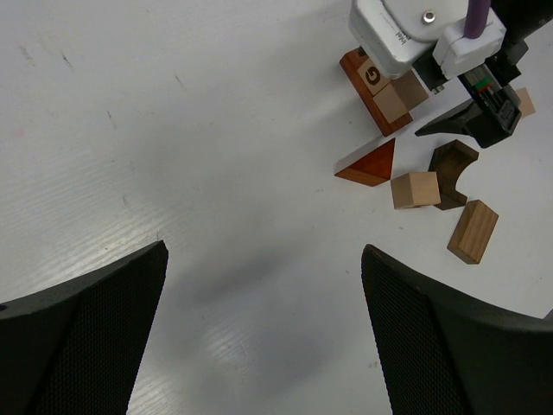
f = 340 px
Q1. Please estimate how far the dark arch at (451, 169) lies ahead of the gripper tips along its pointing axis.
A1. The dark arch at (451, 169) is 16.7 centimeters ahead.

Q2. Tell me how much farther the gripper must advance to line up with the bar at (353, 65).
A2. Around 23.2 centimeters to go.

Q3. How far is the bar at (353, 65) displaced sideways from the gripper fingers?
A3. From here, 7.8 centimeters to the right.

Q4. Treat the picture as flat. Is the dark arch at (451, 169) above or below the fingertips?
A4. The dark arch at (451, 169) appears above the fingertips in the picture.

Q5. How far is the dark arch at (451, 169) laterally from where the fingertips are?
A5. Estimate: 18.0 centimeters to the right.

